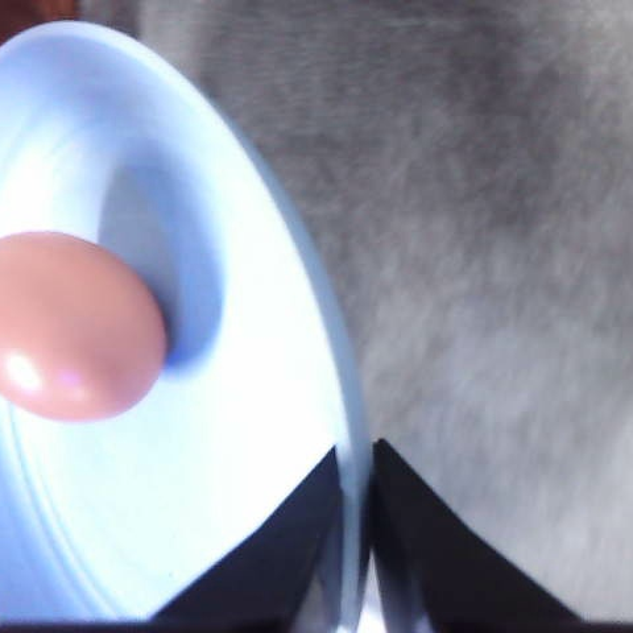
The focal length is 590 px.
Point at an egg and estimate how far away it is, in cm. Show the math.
Pixel: (60, 326)
Endpoints: (9, 399), (107, 252)
Span in the image = √((107 - 9)² + (399 - 252)²) = 177 px
True span ≈ 4.4 cm
Depth = focal length · true span / span in the image = 590 · 4.4 / 177 = 14.7 cm
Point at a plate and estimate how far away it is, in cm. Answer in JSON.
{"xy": [79, 135], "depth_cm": 16.6}
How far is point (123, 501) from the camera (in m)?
0.196
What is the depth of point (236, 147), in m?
0.096
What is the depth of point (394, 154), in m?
0.187
